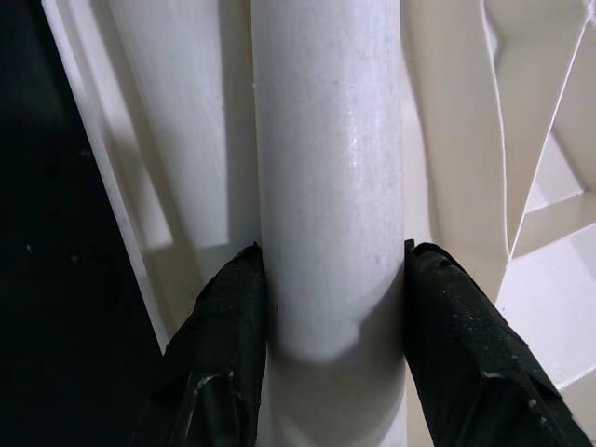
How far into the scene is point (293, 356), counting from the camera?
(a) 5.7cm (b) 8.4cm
b
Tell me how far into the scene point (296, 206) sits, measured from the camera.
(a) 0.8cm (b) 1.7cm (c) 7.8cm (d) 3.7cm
c
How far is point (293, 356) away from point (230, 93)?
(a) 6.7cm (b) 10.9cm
a
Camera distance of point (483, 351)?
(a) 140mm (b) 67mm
b
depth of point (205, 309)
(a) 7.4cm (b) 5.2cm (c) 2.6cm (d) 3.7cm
a
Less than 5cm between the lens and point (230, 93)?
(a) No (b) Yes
a
